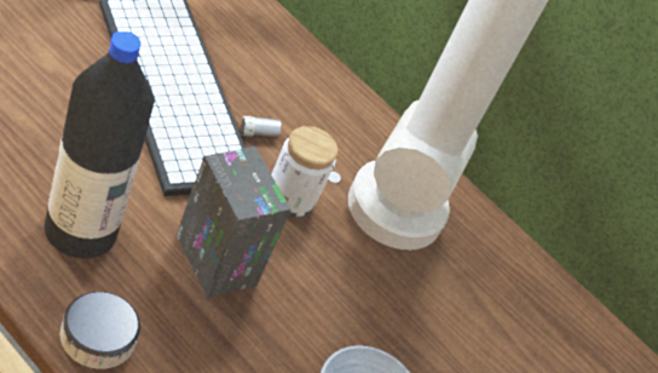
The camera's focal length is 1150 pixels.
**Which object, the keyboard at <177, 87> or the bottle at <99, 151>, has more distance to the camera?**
the keyboard

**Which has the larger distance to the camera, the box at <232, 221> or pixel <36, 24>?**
pixel <36, 24>

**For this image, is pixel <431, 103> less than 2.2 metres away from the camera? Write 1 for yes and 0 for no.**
1

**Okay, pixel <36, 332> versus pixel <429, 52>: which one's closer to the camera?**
pixel <36, 332>

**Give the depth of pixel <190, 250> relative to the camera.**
1.39 metres

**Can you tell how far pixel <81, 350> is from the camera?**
1.23 metres

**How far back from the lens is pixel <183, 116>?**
1.53 metres

